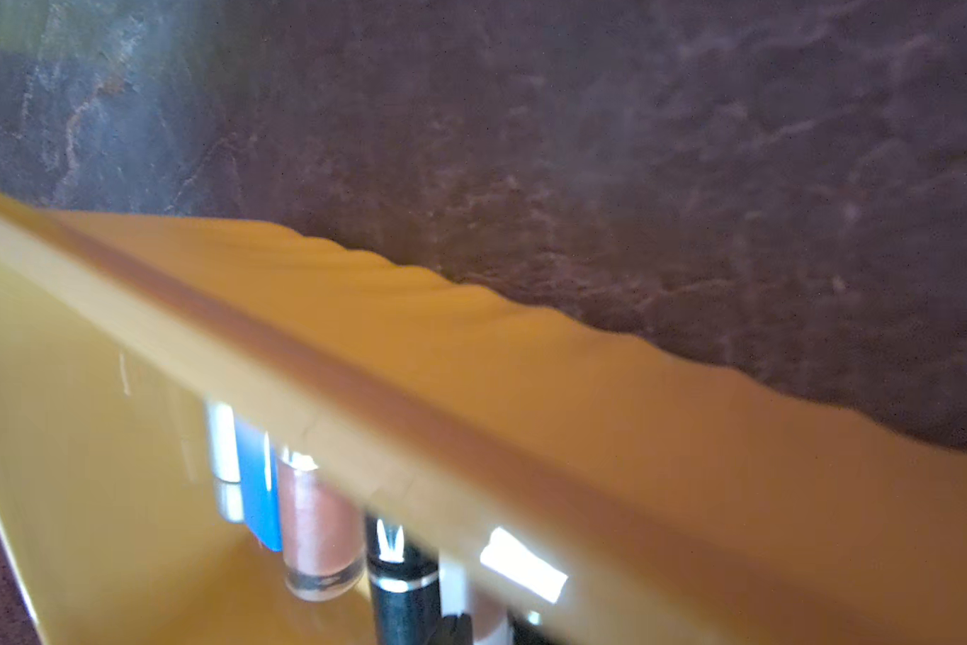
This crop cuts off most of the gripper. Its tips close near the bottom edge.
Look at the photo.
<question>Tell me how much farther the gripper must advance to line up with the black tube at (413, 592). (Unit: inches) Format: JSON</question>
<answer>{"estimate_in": 0.4}</answer>
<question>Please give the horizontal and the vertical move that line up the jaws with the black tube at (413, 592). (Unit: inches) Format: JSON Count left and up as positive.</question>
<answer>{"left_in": 1.1, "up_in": 0.0}</answer>
